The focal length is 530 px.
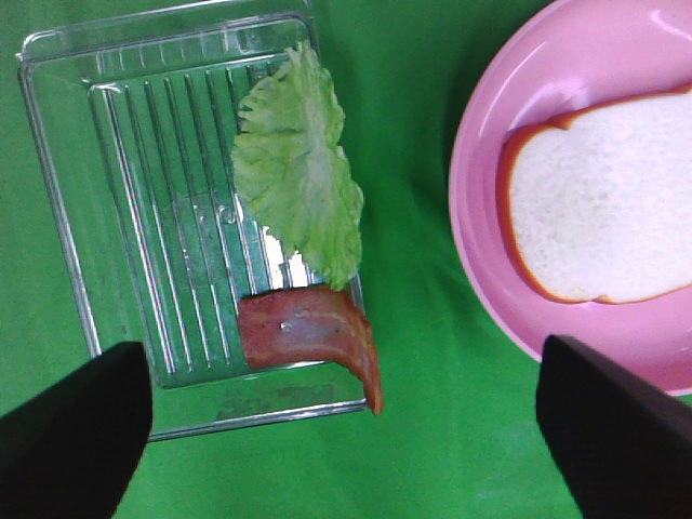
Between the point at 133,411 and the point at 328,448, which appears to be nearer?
the point at 133,411

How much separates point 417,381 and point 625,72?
0.199 metres

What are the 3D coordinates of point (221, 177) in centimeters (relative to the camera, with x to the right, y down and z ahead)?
(-6.7, -3.2, 29.2)

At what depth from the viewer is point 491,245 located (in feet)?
0.928

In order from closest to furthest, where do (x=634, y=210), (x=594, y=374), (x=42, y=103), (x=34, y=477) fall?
(x=34, y=477)
(x=594, y=374)
(x=634, y=210)
(x=42, y=103)

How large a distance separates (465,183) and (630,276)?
9.5 cm

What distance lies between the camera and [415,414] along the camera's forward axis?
31.1cm

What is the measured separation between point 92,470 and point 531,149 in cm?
23.5

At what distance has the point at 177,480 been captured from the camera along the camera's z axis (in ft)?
1.046

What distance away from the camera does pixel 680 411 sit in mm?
86

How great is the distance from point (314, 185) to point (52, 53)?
132 millimetres

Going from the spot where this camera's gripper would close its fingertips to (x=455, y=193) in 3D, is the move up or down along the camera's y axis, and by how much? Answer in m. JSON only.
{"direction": "up", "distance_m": 0.053}

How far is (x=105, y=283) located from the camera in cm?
30.1

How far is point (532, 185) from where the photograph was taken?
267 mm

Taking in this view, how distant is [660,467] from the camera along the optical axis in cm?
8.0

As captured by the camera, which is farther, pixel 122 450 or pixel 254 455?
pixel 254 455

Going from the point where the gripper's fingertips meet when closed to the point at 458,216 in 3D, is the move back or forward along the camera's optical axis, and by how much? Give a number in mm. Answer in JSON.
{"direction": "forward", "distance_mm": 146}

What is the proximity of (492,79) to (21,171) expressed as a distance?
25.2 cm

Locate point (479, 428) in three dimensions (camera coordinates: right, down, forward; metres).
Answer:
(0.079, 0.112, 0.312)

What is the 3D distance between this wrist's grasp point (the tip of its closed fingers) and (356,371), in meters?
0.154

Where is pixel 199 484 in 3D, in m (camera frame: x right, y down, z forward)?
(-0.086, 0.148, 0.319)

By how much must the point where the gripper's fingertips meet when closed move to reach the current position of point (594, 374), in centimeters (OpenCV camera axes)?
(4.6, -0.6, -2.2)

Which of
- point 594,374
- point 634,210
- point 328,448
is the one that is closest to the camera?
point 594,374

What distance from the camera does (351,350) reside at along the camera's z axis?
0.274 metres

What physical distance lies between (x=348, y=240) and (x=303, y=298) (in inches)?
3.06

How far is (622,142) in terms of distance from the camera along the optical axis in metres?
0.262

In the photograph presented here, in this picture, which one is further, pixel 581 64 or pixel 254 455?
pixel 254 455
